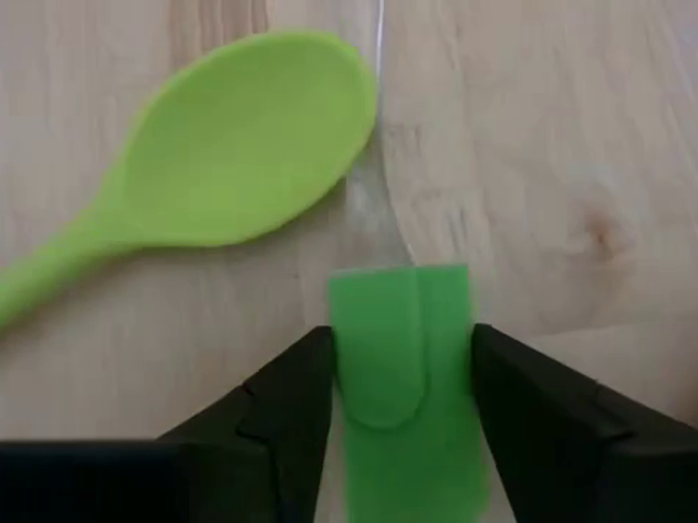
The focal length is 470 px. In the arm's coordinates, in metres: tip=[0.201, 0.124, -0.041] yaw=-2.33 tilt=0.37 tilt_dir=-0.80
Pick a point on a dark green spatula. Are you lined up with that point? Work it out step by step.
Dark green spatula: pixel (404, 314)
Where the gripper would land: (401, 344)
Gap right in the image ~ -0.001 m
Gap up in the image ~ 0.008 m
Image right, in the arm's axes = (cos(yaw), sin(yaw)) = (cos(-2.33), sin(-2.33)) = (-0.688, -0.725)
Image up, in the arm's axes = (-sin(yaw), cos(yaw)) = (0.725, -0.688)
Move = gap right * image right + gap up * image up = -0.001 * (-0.688, -0.725) + 0.008 * (0.725, -0.688) = (0.006, -0.005) m
Goal = tip + move = (0.201, 0.124) + (0.006, -0.005) = (0.207, 0.119) m
Distance to move = sqrt(0.006**2 + (-0.005)**2) = 0.008 m
Lined up (within 0.02 m)? 0.008 < 0.02, so yes
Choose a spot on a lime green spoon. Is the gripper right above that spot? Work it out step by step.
Lime green spoon: pixel (236, 138)
Where the gripper would land: (401, 344)
Gap right in the image ~ -0.040 m
Gap up in the image ~ 0.048 m
Image right, in the arm's axes = (cos(yaw), sin(yaw)) = (cos(-2.33), sin(-2.33)) = (-0.688, -0.725)
Image up, in the arm's axes = (-sin(yaw), cos(yaw)) = (0.725, -0.688)
Move = gap right * image right + gap up * image up = -0.040 * (-0.688, -0.725) + 0.048 * (0.725, -0.688) = (0.062, -0.004) m
Goal = tip + move = (0.201, 0.124) + (0.062, -0.004) = (0.263, 0.120) m
Distance to move = sqrt(0.062**2 + (-0.004)**2) = 0.062 m
Lined up (within 0.02 m)? 0.062 >= 0.02, so no
